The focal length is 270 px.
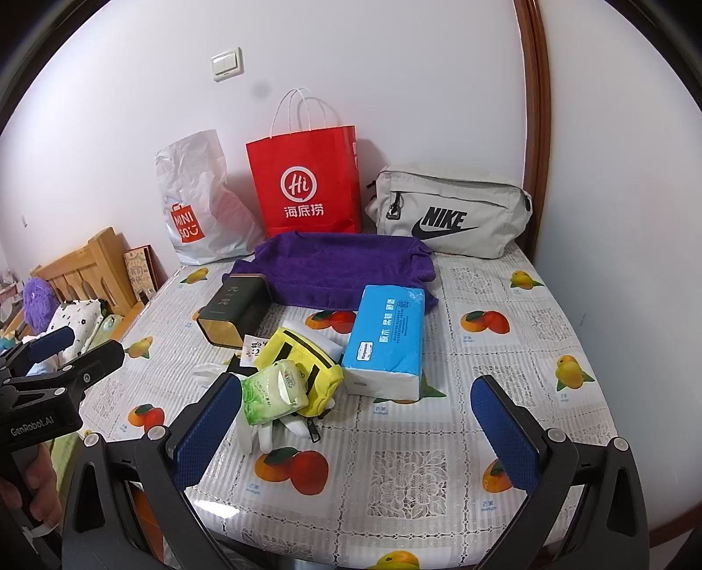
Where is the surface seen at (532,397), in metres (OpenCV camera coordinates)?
(0.225, 0.127, 0.276)

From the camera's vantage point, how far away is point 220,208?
0.533 meters

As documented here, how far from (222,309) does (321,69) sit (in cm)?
60.0

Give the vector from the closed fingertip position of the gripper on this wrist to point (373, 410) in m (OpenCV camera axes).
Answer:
(0.019, 0.095, 0.168)

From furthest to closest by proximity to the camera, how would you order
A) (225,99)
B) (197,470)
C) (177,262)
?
(177,262)
(225,99)
(197,470)

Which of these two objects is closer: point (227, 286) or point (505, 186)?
point (227, 286)

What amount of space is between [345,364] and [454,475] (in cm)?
17.2

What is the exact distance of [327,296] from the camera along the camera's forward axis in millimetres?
438

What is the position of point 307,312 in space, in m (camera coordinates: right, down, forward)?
(-0.083, 0.025, 0.449)

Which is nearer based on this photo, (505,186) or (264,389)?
(264,389)

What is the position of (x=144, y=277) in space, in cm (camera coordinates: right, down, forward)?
(-81.3, -7.9, 79.8)

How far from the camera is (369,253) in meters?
0.578

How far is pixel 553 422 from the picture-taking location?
0.239 metres

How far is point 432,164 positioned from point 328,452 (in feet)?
1.936

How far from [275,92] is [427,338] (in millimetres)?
671

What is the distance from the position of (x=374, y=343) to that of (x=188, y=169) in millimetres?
531

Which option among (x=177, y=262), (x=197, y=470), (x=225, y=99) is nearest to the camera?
(x=197, y=470)

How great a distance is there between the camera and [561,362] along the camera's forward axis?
307 millimetres

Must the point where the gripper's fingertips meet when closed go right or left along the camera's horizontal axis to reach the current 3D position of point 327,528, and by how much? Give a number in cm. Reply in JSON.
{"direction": "left", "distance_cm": 2.9}

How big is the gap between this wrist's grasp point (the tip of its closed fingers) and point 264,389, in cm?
17.3

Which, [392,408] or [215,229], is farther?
[215,229]

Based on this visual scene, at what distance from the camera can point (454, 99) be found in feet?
1.667

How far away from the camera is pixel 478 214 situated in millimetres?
506

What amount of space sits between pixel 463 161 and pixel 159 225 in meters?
0.986

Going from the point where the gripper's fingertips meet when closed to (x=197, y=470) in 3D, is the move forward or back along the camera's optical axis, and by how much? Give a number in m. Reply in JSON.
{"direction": "back", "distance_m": 0.066}

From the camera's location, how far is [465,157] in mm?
600

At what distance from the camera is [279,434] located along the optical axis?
278 millimetres
